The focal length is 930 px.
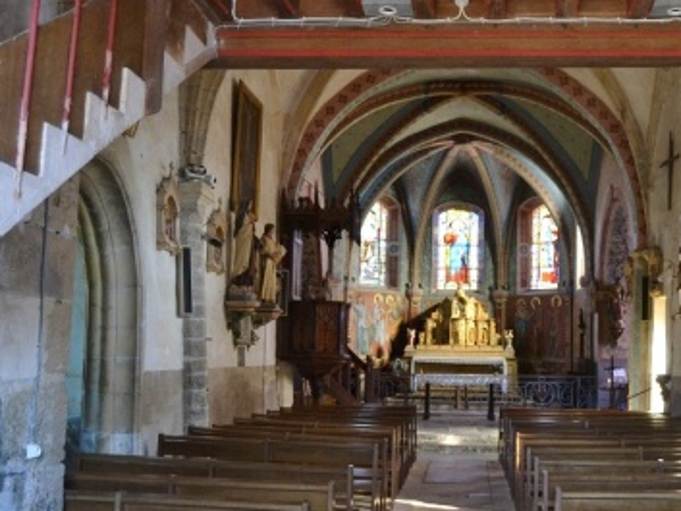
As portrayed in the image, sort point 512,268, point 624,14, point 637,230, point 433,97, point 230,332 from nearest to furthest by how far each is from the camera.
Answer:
point 624,14 → point 230,332 → point 637,230 → point 433,97 → point 512,268

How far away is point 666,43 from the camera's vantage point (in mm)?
5756

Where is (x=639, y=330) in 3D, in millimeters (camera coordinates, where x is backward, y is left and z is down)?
(-16178, -5346, 1347)

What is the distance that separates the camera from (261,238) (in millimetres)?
13033

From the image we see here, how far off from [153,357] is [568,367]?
57.9 ft

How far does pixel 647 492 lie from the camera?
213 inches

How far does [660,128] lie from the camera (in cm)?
1514

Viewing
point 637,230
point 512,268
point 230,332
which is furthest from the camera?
point 512,268

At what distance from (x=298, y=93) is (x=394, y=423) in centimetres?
693

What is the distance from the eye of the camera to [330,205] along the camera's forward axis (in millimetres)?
16842

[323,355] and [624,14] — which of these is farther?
[323,355]

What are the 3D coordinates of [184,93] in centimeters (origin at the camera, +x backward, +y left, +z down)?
(-1104, 181, -189)

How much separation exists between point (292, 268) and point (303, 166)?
1.99 metres

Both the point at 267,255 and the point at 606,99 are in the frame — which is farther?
the point at 606,99

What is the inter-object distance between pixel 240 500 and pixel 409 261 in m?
23.9

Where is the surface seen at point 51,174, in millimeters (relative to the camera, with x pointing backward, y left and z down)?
(-3983, 1196, -337)

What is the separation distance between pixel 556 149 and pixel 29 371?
18668 mm

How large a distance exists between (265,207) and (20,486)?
33.0ft

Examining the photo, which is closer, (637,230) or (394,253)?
(637,230)

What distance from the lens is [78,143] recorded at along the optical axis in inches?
166

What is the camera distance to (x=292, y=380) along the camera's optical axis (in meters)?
17.9

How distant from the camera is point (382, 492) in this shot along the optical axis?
8.77m

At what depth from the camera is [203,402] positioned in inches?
437
